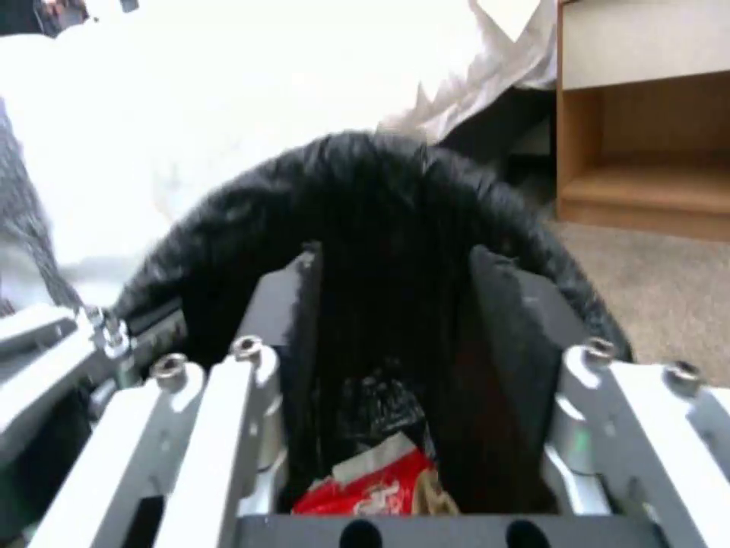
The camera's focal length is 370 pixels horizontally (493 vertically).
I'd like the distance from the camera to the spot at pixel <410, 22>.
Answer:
approximately 59.1 centimetres
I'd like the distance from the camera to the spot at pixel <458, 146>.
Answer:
approximately 82.2 centimetres
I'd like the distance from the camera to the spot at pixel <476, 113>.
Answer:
approximately 78.9 centimetres
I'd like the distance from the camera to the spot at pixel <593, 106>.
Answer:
approximately 107.5 centimetres
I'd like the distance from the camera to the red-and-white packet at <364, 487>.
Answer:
approximately 30.3 centimetres
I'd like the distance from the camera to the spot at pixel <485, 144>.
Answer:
approximately 90.7 centimetres
